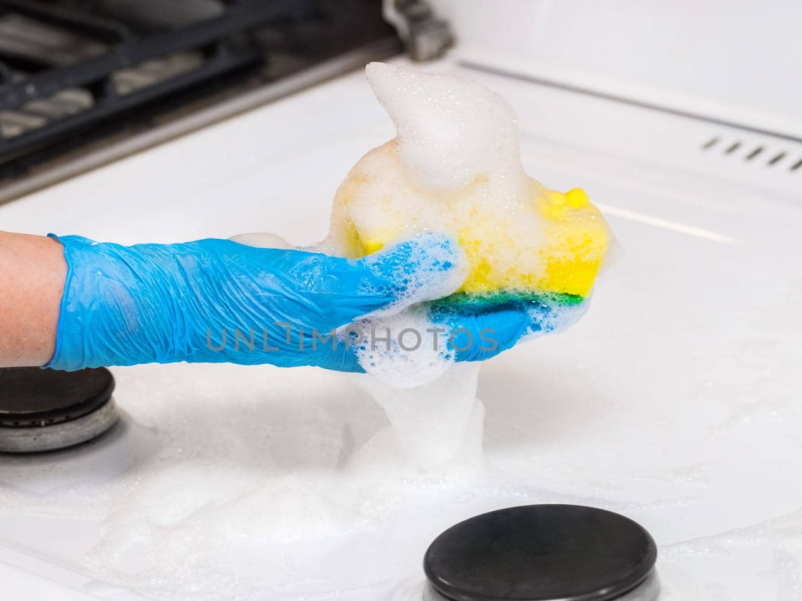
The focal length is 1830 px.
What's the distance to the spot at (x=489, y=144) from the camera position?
That's 87.2 centimetres.

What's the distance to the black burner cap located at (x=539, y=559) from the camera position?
That's 77.7 centimetres.

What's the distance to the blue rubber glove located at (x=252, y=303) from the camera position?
That's 85.6 centimetres.

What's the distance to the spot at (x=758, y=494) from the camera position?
That's 89.7 centimetres.

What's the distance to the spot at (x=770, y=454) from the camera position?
That's 92.6 centimetres.

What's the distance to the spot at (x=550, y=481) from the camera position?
That's 93.0 centimetres.

